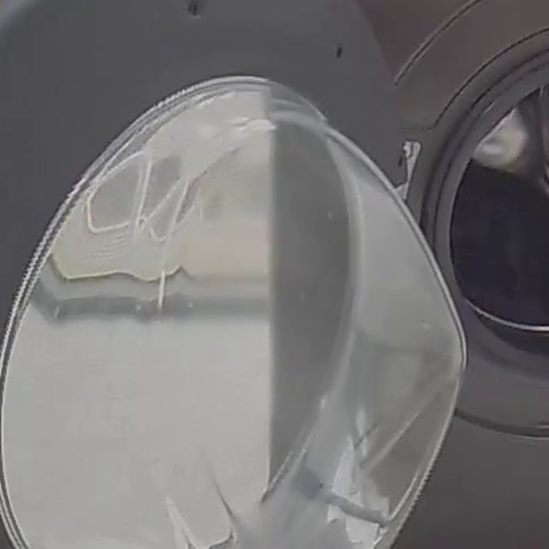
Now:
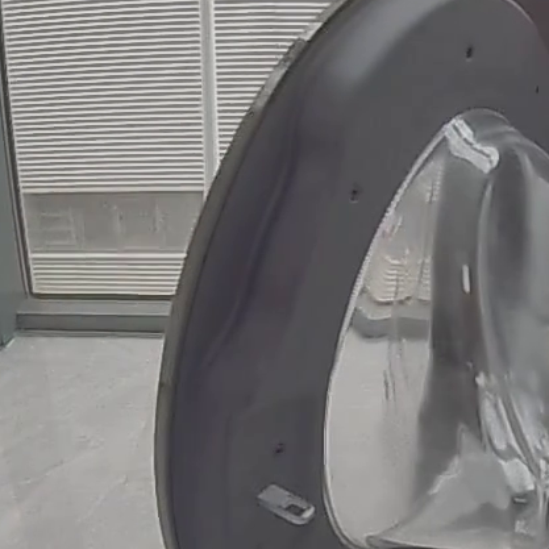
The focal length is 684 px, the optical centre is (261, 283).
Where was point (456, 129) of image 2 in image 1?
[180, 105]
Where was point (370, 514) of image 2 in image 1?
out of view
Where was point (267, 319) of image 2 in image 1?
out of view
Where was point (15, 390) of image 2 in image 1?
out of view
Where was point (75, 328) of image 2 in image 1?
out of view
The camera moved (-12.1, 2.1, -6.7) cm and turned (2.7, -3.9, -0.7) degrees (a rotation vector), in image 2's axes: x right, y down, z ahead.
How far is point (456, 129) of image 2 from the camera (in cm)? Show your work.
In image 1: (180, 105)
Lens distortion: too large to triangulate
Depth by eye ≈ 36.1 cm
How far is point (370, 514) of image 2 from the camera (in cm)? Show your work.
In image 1: out of view, so can't triangulate
Depth by eye ≈ 37.6 cm
